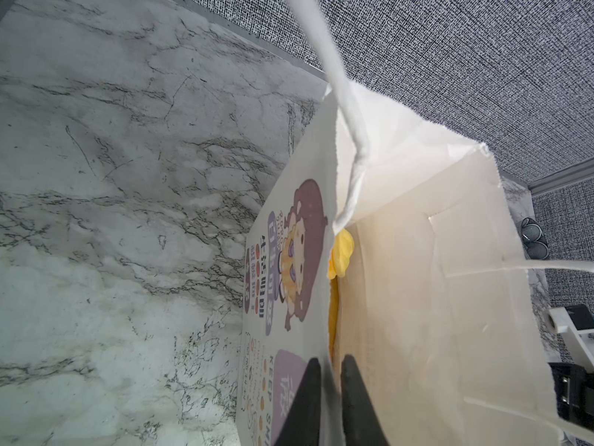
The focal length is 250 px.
From where the picture was taken, point (164, 276) is about 305 millimeters away.
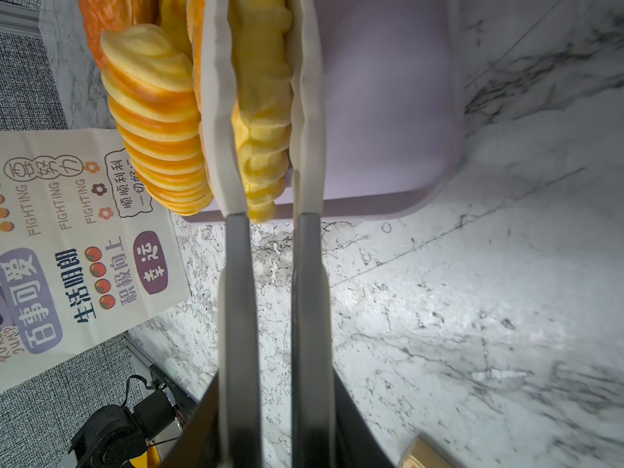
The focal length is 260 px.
From where the picture was taken, point (146, 166) is about 143 millimeters away.
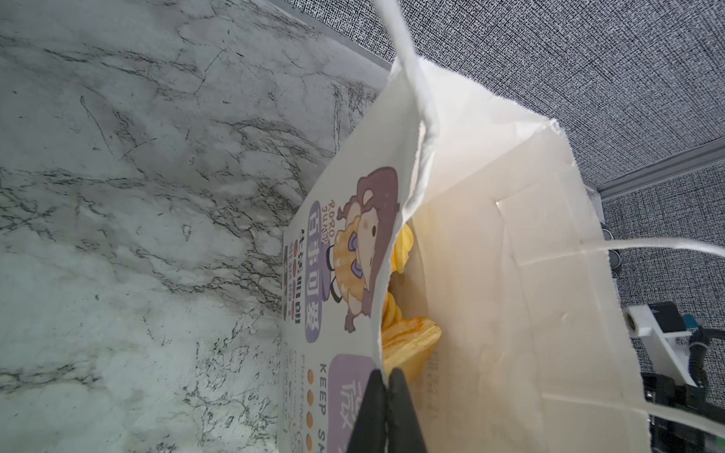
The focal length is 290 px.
From where the picture was taken, point (340, 452) is about 119 millimeters away.
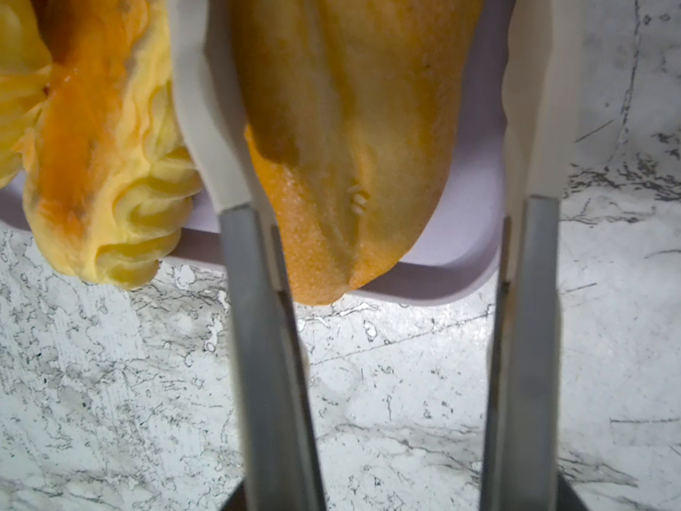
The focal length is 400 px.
From where the picture was taken, point (62, 94) is about 144 millimeters away.
